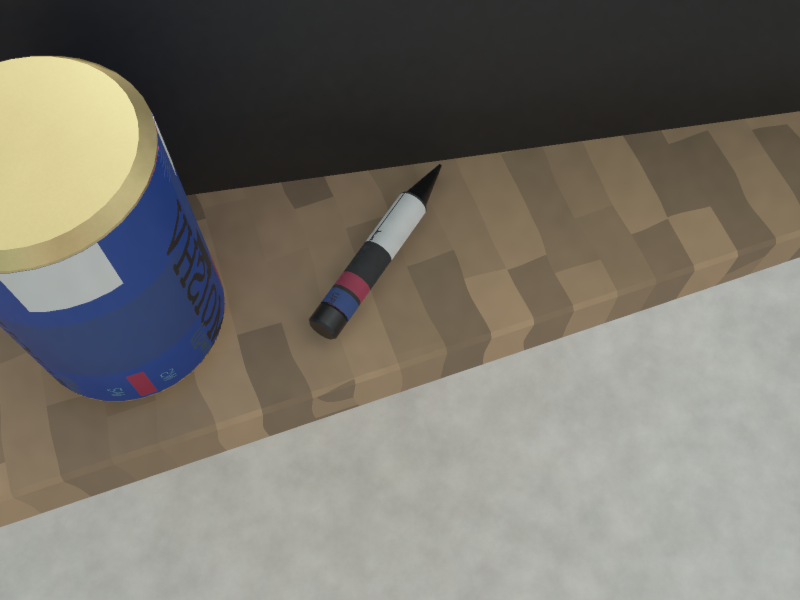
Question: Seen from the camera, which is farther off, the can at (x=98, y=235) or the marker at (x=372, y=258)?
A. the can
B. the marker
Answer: B

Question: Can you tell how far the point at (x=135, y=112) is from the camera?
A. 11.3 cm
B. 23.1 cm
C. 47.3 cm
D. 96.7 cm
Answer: B

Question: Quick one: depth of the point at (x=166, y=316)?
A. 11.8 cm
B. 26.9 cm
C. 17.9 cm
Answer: B

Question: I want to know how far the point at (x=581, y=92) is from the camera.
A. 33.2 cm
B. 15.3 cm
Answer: A

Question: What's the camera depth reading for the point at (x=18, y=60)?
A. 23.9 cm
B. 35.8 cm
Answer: A

